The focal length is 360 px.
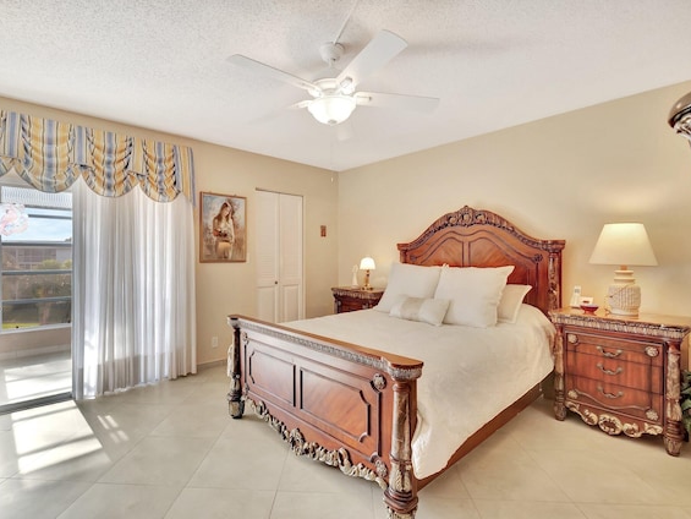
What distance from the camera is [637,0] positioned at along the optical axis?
1.87 metres

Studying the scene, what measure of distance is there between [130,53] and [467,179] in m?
3.21

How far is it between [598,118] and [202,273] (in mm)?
4049

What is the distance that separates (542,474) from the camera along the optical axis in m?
2.19

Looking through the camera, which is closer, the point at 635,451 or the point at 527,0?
the point at 527,0

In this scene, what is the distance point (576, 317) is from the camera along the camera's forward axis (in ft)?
9.17

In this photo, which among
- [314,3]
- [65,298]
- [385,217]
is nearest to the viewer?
[314,3]

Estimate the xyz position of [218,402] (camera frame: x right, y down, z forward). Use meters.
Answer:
(-1.12, 1.26, 3.12)

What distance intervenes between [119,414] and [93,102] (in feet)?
8.39

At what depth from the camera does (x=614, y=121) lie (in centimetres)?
303

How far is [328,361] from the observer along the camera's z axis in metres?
2.10

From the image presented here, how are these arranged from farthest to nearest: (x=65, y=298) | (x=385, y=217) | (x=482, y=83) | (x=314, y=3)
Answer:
(x=385, y=217) > (x=65, y=298) > (x=482, y=83) > (x=314, y=3)

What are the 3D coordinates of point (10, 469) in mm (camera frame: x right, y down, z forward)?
(-2054, 1285, 2112)

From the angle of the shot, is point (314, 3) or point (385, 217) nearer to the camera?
point (314, 3)

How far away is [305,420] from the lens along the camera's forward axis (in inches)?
88.5

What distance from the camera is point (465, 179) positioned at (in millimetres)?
3955

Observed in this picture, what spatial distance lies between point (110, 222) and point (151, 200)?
425 millimetres

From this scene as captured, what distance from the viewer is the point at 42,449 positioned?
232cm

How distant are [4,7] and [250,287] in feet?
10.3

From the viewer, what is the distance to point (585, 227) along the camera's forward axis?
320 cm

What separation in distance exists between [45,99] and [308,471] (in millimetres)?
3444

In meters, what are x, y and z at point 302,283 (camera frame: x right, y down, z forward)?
(-0.61, 0.33, 5.02)

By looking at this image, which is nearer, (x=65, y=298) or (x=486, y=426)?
(x=486, y=426)
